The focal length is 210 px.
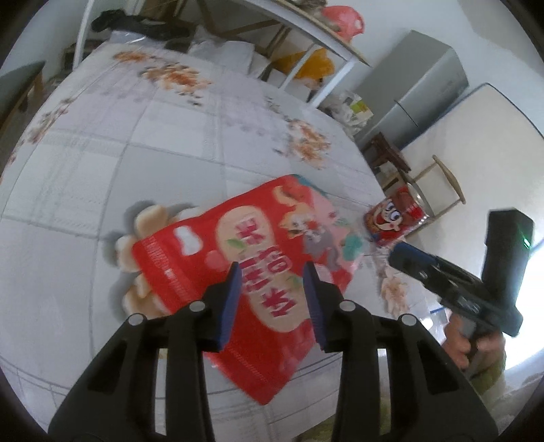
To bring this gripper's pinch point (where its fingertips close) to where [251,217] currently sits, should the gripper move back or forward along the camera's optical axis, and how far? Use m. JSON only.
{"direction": "forward", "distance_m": 0.043}

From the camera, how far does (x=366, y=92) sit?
1.66 metres

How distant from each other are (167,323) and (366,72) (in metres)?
2.40

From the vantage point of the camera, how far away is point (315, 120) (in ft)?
1.47

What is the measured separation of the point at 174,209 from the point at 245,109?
22.7cm

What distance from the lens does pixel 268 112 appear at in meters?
0.34

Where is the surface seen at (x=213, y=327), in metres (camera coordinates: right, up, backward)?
(-0.023, -0.043, -0.070)

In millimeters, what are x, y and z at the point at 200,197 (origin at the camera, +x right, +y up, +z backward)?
(-59, 16, -164)

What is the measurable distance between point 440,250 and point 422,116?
1240 millimetres

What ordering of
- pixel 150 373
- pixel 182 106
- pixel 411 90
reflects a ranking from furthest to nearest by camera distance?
pixel 411 90 > pixel 182 106 > pixel 150 373

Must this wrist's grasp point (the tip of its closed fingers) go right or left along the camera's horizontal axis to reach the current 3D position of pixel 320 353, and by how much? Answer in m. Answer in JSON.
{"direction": "right", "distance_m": 0.038}

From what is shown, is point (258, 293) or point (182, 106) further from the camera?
point (182, 106)

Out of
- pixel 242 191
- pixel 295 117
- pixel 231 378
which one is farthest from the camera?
pixel 295 117

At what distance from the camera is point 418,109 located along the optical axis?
1374mm

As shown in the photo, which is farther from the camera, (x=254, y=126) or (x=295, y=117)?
(x=295, y=117)

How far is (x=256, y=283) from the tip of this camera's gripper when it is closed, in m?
0.02

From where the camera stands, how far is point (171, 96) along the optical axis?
0.718 ft

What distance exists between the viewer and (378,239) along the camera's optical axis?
278 millimetres

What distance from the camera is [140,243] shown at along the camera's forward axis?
0.372ft

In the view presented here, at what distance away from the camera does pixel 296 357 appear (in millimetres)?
125

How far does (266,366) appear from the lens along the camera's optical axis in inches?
4.36

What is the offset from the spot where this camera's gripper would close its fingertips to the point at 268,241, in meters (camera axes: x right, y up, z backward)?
(-0.003, 0.014, -0.039)

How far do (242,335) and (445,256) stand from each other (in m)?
1.67

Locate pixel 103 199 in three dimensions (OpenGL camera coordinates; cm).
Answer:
(-12.0, 1.3, -11.1)

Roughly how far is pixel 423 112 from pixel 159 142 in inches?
84.97

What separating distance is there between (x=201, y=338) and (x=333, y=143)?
0.45m

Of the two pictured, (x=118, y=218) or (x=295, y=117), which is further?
(x=295, y=117)
